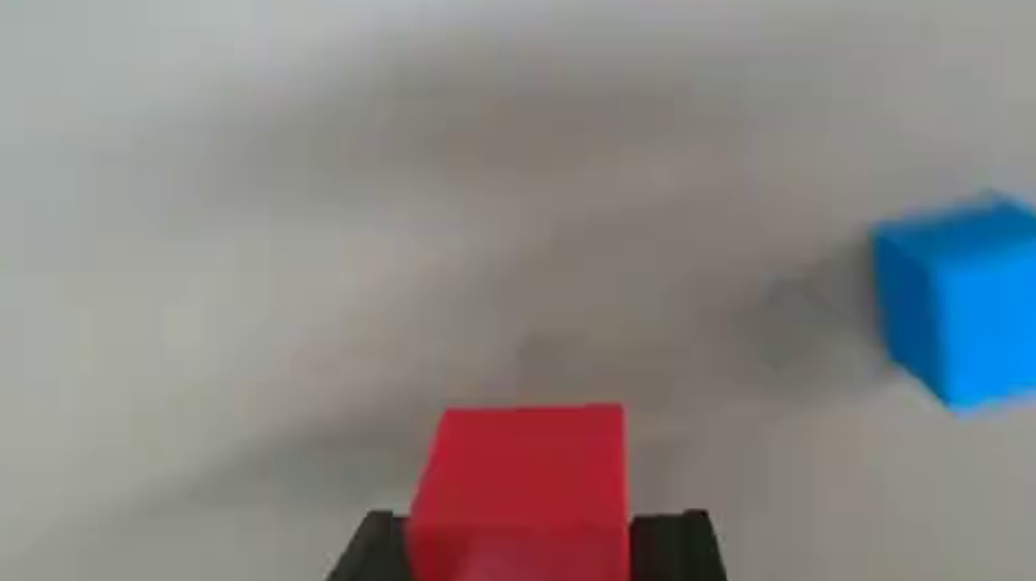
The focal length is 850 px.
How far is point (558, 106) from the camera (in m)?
0.192
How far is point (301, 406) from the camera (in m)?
0.209
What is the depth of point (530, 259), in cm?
20.3
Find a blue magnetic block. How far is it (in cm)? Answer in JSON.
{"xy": [984, 299], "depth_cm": 18.1}
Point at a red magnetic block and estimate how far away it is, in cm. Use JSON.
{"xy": [523, 533], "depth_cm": 11.8}
